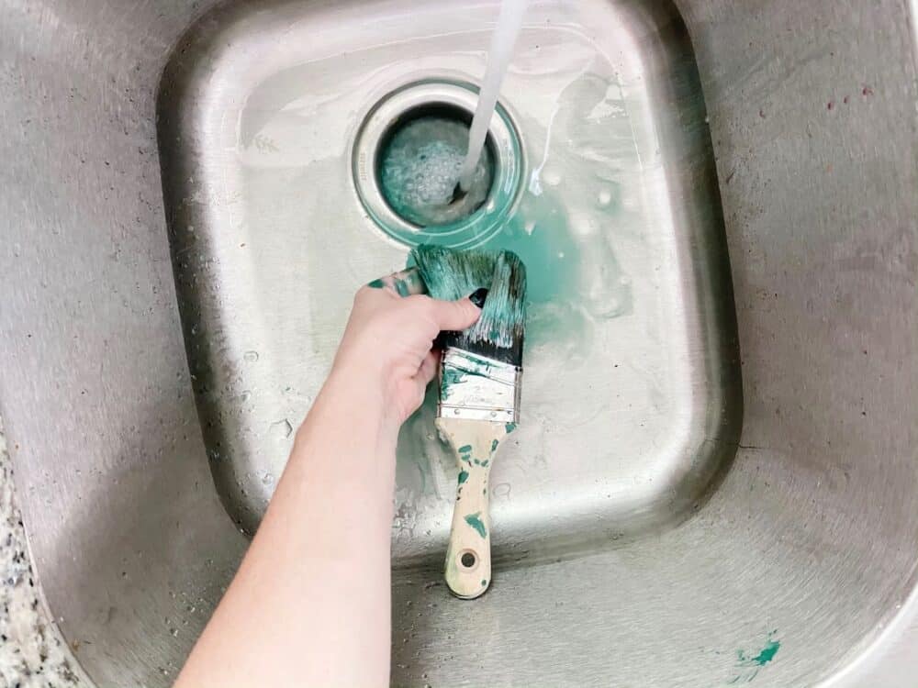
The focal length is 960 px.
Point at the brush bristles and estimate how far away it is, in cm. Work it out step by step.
Position in the image: (497, 303)
Opposite edges: (436, 246), (521, 364)
Size in pixels = √((521 − 436)² + (364 − 246)²) = 145 px
Real size ≈ 8.5 cm
Distance = focal length × real size / size in pixels = 960 × 8.5 / 145 = 56.3 cm
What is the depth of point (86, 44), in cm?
54.1
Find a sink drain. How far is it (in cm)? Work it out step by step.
Position in the image: (431, 164)
Opposite edges: (375, 107), (499, 228)
Size in pixels = √((499 − 375)² + (228 − 107)²) = 173 px
Real size ≈ 11.0 cm
Distance = focal length × real size / size in pixels = 960 × 11.0 / 173 = 61.0 cm
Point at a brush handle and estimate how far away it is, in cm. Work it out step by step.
Position in the image: (471, 503)
Opposite edges: (467, 598), (475, 420)
Size in pixels = √((475 − 467)² + (598 − 420)²) = 178 px
Real size ≈ 10.3 cm
Distance = focal length × real size / size in pixels = 960 × 10.3 / 178 = 55.6 cm
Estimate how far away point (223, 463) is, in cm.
59.6
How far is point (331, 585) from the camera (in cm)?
41.4
